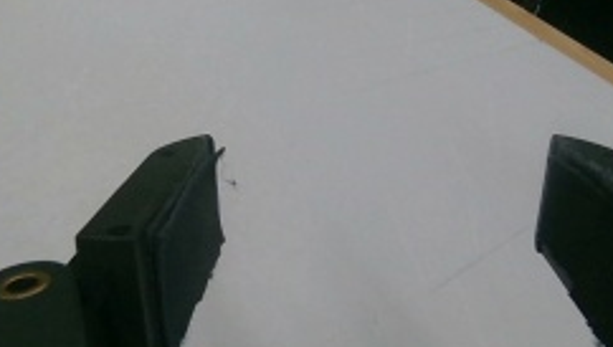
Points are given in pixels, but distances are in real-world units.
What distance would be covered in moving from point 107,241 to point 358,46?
1.008ft

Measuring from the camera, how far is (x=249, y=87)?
293 millimetres

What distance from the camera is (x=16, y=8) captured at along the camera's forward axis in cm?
29.8

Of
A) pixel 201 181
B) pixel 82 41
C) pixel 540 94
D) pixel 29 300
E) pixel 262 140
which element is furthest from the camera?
pixel 540 94

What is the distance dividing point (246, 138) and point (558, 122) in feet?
0.679

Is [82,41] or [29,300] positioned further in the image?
[82,41]

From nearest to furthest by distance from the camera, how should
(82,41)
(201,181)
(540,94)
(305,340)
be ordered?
(201,181), (305,340), (82,41), (540,94)

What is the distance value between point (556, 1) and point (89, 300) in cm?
215.7

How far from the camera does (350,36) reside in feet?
1.197

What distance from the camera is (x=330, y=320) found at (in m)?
0.196

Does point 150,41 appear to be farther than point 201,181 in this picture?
Yes

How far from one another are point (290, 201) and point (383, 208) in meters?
0.043

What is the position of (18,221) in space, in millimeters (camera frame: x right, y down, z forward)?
(-100, 17, 198)

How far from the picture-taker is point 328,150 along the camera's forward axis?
0.879ft

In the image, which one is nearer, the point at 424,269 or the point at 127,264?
the point at 127,264

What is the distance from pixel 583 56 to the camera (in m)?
0.486

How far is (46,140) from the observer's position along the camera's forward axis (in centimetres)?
23.0

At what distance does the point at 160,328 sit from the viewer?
3.00 inches

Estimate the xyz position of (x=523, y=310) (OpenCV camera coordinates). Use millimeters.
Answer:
(88, 55, 220)

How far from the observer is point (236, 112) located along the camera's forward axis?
0.273 metres

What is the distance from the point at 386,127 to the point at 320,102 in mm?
38

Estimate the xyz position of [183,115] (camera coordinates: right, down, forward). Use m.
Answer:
(-0.057, -0.028, 0.262)

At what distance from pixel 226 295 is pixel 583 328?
0.474 ft
